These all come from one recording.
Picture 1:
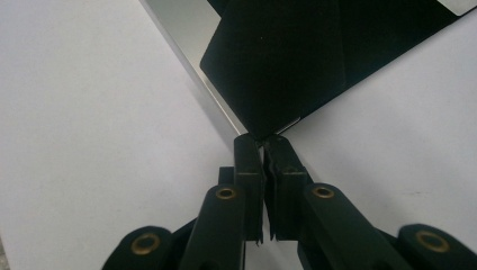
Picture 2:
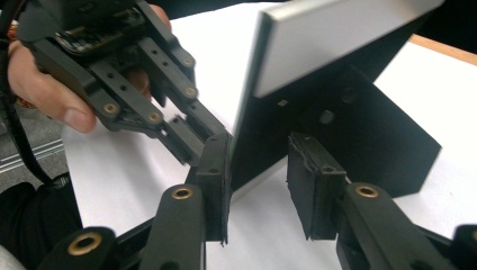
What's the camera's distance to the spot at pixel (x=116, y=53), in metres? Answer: 0.161 m.
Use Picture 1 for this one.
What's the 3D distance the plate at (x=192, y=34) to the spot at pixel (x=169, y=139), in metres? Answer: 0.062 m.
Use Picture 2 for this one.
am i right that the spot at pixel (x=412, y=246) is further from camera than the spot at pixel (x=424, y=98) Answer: No.
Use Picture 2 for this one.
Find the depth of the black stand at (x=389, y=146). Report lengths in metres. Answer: 0.160 m.
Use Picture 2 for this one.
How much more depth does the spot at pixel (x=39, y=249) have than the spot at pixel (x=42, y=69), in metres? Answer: 0.087 m.
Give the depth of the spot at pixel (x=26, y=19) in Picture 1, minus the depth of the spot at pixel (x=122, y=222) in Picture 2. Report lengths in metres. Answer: -0.033 m.
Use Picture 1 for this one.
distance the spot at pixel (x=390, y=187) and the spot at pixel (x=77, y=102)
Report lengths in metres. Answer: 0.158 m.
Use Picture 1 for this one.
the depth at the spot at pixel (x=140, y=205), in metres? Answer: 0.110 m.
